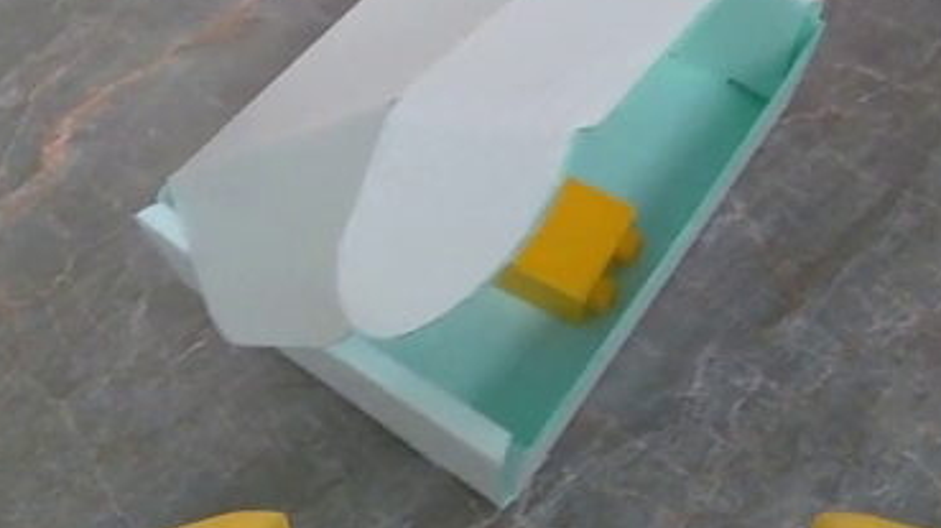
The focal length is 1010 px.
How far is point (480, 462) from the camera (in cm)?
21.1
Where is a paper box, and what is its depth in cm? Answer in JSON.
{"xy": [587, 31], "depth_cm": 15.3}
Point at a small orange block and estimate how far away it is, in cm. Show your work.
Pixel: (587, 235)
Endpoints: (545, 309), (608, 195)
Size in the image = sqrt((608 - 545)^2 + (309 - 195)^2) = 130 px
Actual size ≈ 3.4 cm
Depth = focal length * actual size / size in the image = 1010 * 3.4 / 130 = 26.4 cm
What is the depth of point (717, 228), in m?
0.280
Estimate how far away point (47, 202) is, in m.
0.281
